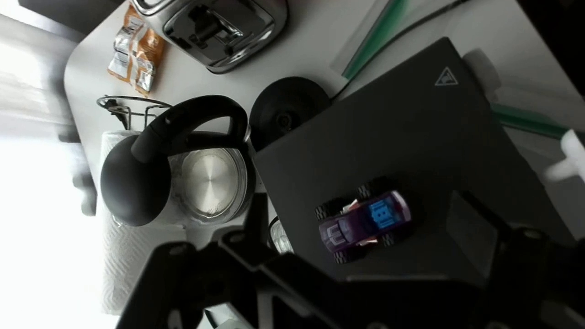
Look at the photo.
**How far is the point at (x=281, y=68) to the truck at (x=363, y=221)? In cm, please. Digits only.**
36.7

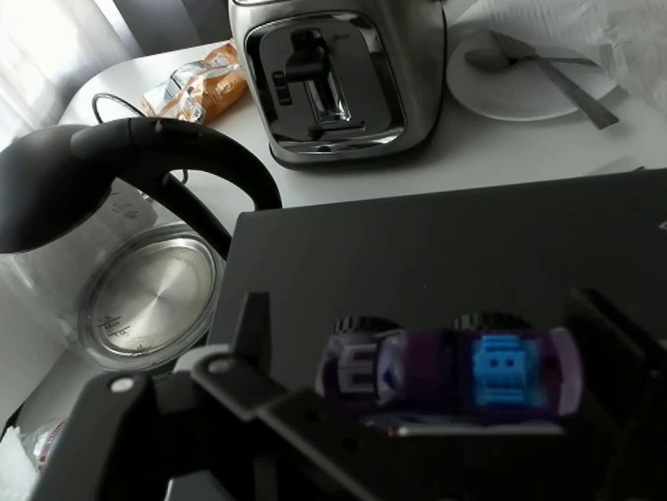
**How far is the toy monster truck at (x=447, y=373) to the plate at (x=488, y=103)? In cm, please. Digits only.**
44.5

